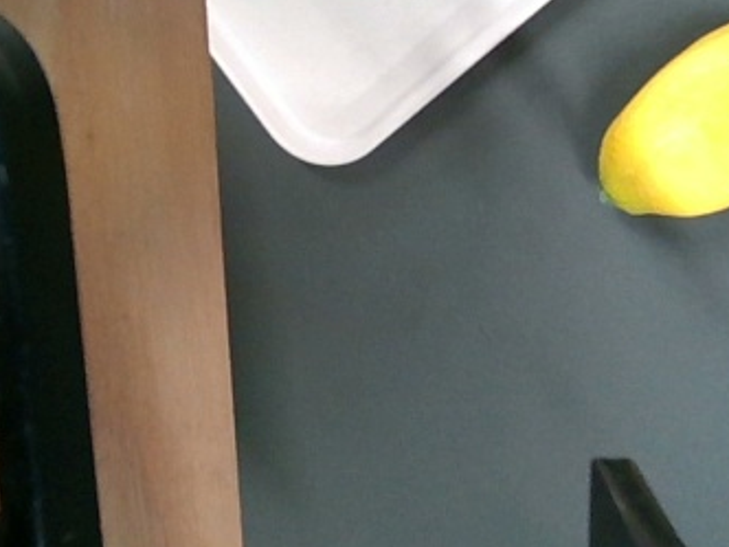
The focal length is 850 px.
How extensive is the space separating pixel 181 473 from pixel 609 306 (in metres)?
0.209

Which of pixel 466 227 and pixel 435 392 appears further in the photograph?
pixel 435 392

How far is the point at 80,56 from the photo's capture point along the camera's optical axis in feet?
0.549

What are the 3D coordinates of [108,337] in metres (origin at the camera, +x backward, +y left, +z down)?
(-0.177, 0.052, 0.013)

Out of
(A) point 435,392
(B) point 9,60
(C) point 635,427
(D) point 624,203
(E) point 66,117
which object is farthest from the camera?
(A) point 435,392

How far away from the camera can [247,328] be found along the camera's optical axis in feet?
1.382

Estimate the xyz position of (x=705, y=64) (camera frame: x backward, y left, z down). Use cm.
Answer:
(-27.2, -11.4, -6.9)

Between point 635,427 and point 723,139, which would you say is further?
point 635,427

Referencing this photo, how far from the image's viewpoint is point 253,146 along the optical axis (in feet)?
1.279

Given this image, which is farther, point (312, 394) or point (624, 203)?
point (312, 394)

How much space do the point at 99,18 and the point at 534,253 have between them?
0.227m

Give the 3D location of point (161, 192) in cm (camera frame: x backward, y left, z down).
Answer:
(-19.3, 4.6, -1.9)

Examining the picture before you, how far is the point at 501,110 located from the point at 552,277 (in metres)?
0.073

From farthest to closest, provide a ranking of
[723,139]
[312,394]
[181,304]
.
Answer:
[312,394] → [723,139] → [181,304]

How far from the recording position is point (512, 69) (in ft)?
1.101

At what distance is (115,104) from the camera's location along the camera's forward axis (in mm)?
177

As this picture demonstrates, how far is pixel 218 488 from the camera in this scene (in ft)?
0.709

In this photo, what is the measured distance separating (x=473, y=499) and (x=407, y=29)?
215mm

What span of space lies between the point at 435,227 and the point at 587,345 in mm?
81

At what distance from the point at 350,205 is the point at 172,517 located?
8.06 inches

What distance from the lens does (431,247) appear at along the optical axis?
1.220 ft

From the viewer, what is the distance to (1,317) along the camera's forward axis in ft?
0.365

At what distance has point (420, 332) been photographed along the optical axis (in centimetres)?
38.6
